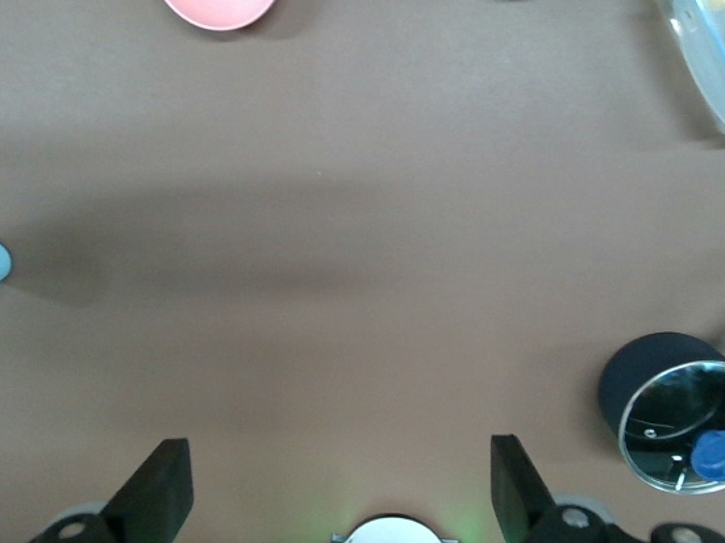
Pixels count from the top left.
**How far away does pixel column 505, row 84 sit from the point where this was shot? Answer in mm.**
543 millimeters.

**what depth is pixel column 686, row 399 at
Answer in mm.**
576 millimeters.

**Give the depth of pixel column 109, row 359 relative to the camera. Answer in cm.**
68.7 centimeters.

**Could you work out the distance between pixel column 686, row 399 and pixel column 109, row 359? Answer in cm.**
71.8 centimeters.

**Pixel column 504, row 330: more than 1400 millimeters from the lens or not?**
No.

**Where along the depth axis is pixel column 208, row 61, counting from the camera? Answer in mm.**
561 millimeters.

